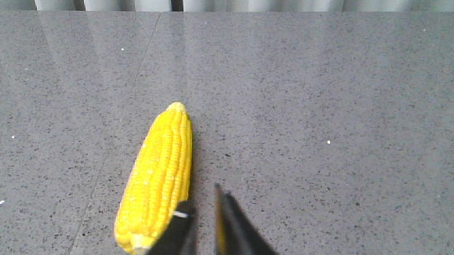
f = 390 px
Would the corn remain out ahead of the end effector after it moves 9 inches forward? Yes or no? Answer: no
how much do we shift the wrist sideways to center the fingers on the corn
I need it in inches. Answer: left by 1.4 inches
